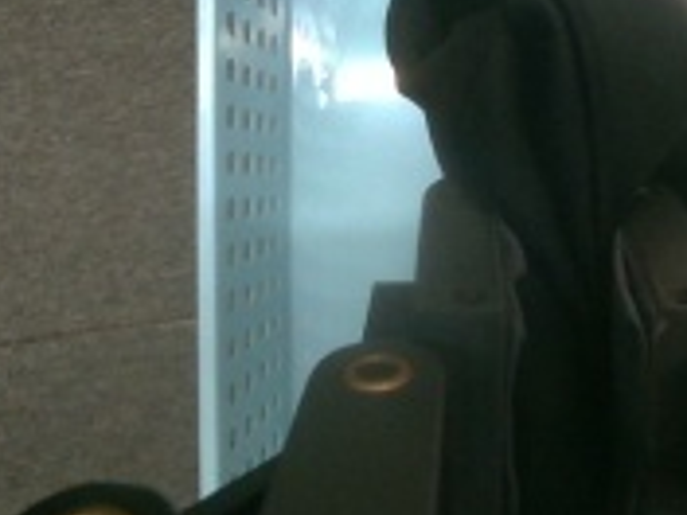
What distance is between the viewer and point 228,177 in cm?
27.5

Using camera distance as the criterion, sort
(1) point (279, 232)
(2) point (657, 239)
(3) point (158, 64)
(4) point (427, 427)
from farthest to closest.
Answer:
(3) point (158, 64) → (1) point (279, 232) → (2) point (657, 239) → (4) point (427, 427)

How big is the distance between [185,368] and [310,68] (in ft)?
2.487

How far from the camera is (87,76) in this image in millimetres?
1026

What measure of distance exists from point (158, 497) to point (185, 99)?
3.235 ft

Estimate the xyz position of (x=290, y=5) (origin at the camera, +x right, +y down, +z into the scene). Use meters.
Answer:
(-0.020, -0.099, 0.333)

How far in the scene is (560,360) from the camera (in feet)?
0.313

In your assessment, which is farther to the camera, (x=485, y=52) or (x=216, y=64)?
(x=216, y=64)

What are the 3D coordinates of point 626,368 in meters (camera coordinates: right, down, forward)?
(0.029, 0.012, 0.086)

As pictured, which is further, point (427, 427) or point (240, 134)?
point (240, 134)

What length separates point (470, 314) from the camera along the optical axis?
0.080m

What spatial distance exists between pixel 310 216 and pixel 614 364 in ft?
0.841

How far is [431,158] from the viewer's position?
33.3 centimetres

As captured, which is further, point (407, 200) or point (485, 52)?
point (407, 200)

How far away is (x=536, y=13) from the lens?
10.5 centimetres

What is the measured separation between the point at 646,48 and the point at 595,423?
5.6 centimetres

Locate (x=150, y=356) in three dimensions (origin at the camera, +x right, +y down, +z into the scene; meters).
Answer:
(-0.221, 0.115, 1.050)

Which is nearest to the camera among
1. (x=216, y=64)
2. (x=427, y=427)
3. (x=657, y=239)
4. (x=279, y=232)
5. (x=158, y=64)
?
(x=427, y=427)

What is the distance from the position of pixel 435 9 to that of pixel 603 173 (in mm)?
35

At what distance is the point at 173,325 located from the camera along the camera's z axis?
3.422ft

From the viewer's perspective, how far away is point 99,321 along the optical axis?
105.3 centimetres

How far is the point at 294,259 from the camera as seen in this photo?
0.345m

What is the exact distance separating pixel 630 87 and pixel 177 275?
0.955 metres
